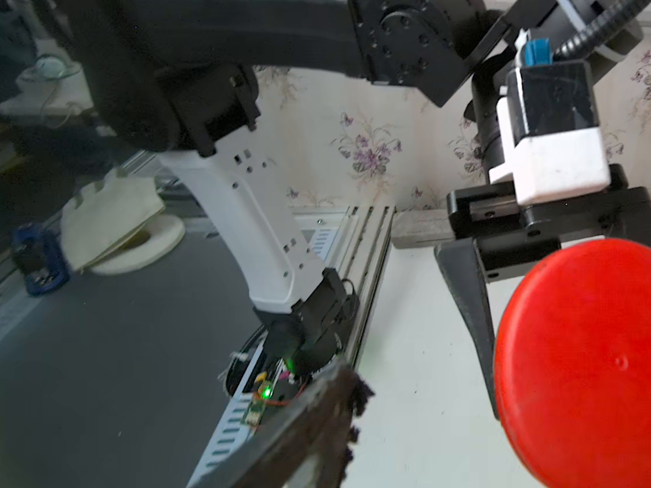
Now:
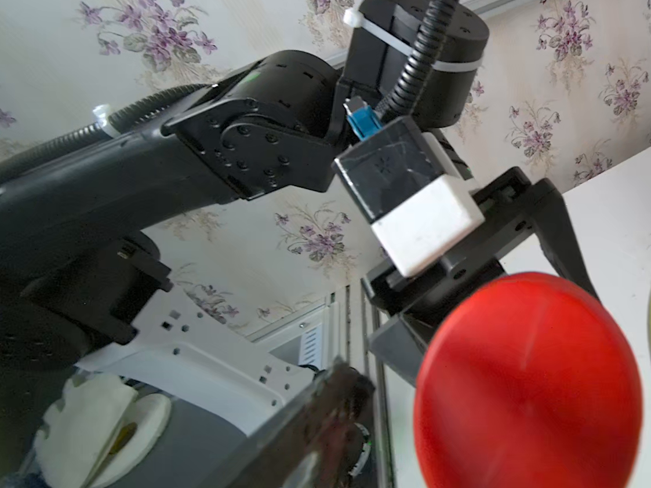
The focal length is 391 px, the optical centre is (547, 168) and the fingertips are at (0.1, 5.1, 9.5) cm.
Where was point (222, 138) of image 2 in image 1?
[384, 20]
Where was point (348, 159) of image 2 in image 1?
[527, 73]
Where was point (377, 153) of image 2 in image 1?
[552, 80]
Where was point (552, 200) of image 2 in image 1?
[645, 210]
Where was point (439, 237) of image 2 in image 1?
[575, 178]
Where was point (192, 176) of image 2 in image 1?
[340, 40]
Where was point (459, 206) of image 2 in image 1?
[601, 161]
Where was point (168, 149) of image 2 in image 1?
[334, 9]
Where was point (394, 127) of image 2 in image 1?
[574, 65]
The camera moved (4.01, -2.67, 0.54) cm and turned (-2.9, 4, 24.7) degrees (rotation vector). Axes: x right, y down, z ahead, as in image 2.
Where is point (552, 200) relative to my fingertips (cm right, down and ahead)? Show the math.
Same point in image 1: (645, 210)
Lens distortion: small
Without the rotation = (645, 210) rotated by (2.9, -4, -24.7) degrees = (621, 152)
Parallax in x = 621 - 552 = 69 px
Pixels from centre = 621 - 547 = 74 px
Depth = (focal length × move right - pixels from centre × move ahead) / parallax = (391 × 4.01 - 74 × 0.54) / 69 = (1567.91 - 39.96) / 69 = 1527.95 / 69 = 22.1 cm
Right of the camera = (x - centre x) × depth / focal length = (552 - 547) × 22.1 / 391 = 0.3 cm
Down from the camera = (y - centre y) × depth / focal length = (200 - 168) × 22.1 / 391 = 1.8 cm
From the fingertips = (right, down, depth) - fingertips = (0.3, 1.8, 22.1) - (0.1, 5.1, 9.5) = (0.2, -3.3, 12.6) cm
Is that point where the fingertips would close? no
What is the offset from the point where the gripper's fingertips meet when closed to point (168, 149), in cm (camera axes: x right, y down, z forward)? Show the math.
Same point in image 1: (334, 9)
Lens distortion: small, but non-square pixels can throw off triangulation
Depth by eye ≈ 22.2 cm
Right of the camera = (x - centre x) × depth / focal length = (168 - 547) × 22.2 / 391 = -21.5 cm
Down from the camera = (y - centre y) × depth / focal length = (149 - 168) × 22.2 / 391 = -1.1 cm
From the fingertips = (right, down, depth) - fingertips = (-21.5, -1.1, 22.2) - (0.1, 5.1, 9.5) = (-21.6, -6.2, 12.7) cm
Is that point where the fingertips would close? no
